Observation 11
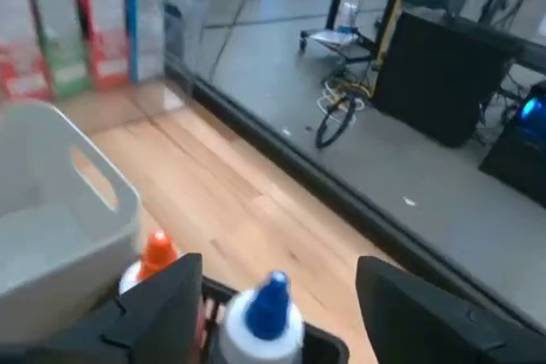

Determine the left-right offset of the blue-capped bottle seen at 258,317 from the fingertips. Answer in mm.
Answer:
left by 8
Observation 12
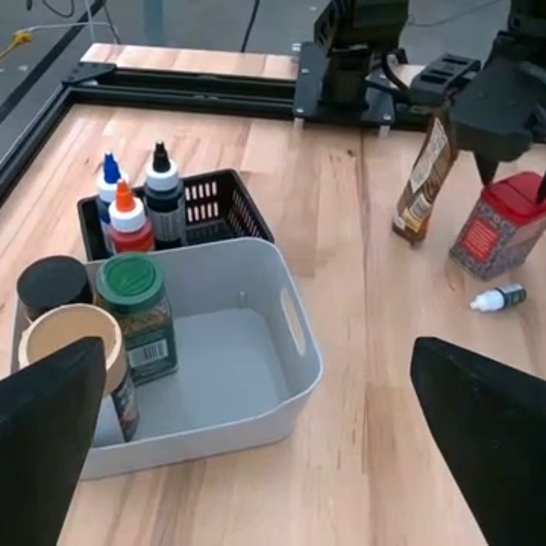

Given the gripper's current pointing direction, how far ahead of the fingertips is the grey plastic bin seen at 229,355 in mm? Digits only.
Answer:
260
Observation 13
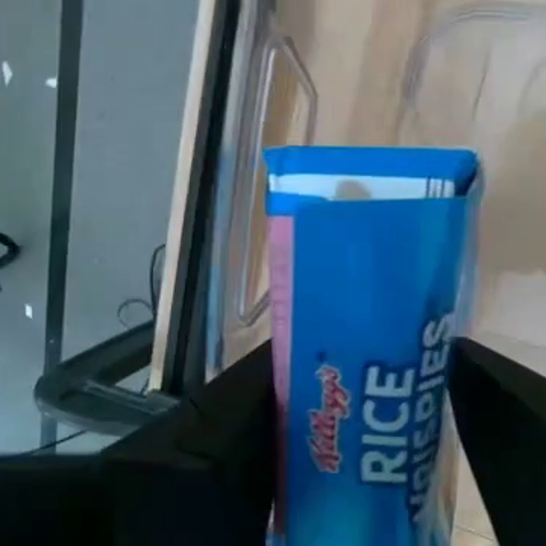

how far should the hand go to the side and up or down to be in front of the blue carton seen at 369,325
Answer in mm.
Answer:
left by 4, then up by 25
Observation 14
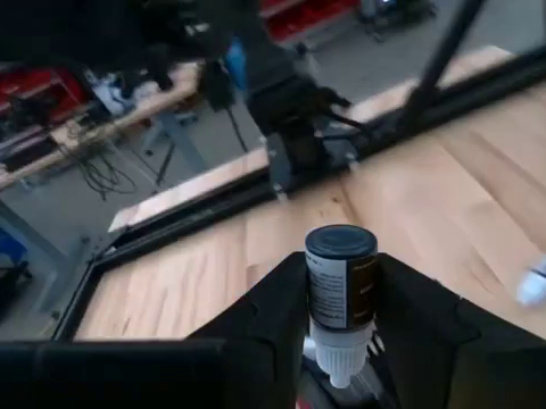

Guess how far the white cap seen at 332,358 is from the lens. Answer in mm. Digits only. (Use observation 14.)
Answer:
102
